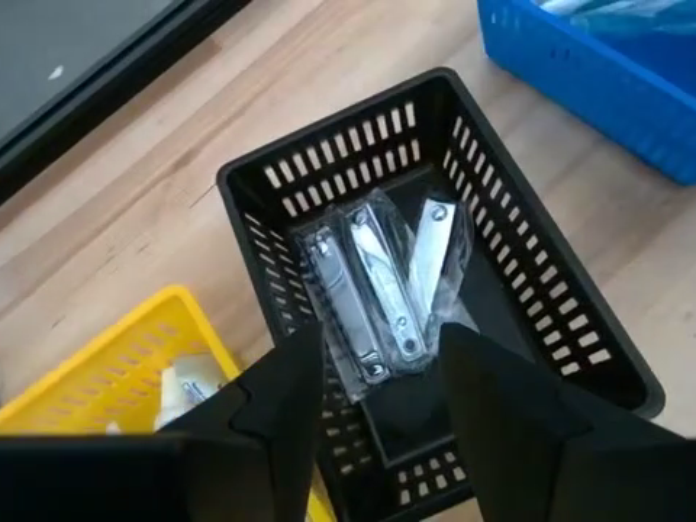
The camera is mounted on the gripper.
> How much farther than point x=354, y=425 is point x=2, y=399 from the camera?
43 millimeters
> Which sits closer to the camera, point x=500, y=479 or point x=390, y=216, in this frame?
point x=500, y=479
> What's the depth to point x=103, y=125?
287 millimeters
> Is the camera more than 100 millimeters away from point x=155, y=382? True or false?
true
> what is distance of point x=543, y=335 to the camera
199 millimeters
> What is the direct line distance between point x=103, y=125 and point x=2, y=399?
166 millimeters
